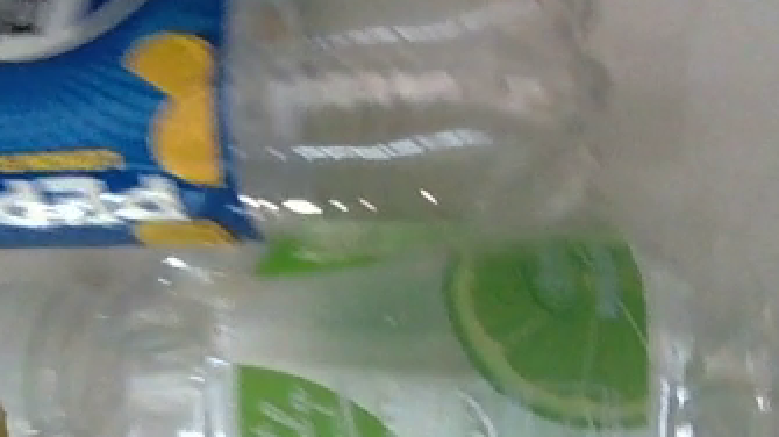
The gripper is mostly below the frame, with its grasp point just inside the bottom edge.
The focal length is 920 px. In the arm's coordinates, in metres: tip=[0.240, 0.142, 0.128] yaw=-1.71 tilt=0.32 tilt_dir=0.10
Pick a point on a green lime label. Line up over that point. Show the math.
Green lime label: at (449, 414)
Going straight down, the gripper lands at: (469, 212)
Offset right in the picture ≈ -0.002 m
Offset up in the picture ≈ -0.030 m
Picture right, in the arm's axes = (cos(yaw), sin(yaw)) = (cos(-1.71), sin(-1.71)) = (-0.139, -0.990)
Picture up, in the arm's axes = (-sin(yaw), cos(yaw)) = (0.990, -0.139)
Move = offset right * picture right + offset up * picture up = -0.002 * (-0.139, -0.990) + (-0.030) * (0.990, -0.139) = (-0.029, 0.006) m
Goal = tip + move = (0.240, 0.142) + (-0.029, 0.006) = (0.211, 0.148) m
Distance to move = sqrt((-0.029)^2 + 0.006^2) = 0.030 m
Lined up to begin with (within 0.02 m)? 0.030 >= 0.02, so no
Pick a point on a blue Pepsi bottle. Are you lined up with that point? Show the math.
Blue Pepsi bottle: at (149, 112)
Going straight down, the gripper lands at: (469, 212)
Offset right in the picture ≈ -0.051 m
Offset up in the picture ≈ 0.023 m
Picture right, in the arm's axes = (cos(yaw), sin(yaw)) = (cos(-1.71), sin(-1.71)) = (-0.139, -0.990)
Picture up, in the arm's axes = (-sin(yaw), cos(yaw)) = (0.990, -0.139)
Move = offset right * picture right + offset up * picture up = -0.051 * (-0.139, -0.990) + 0.023 * (0.990, -0.139) = (0.030, 0.047) m
Goal = tip + move = (0.240, 0.142) + (0.030, 0.047) = (0.270, 0.189) m
Distance to move = sqrt(0.030^2 + 0.047^2) = 0.056 m
Lined up (within 0.02 m)? 0.056 >= 0.02, so no
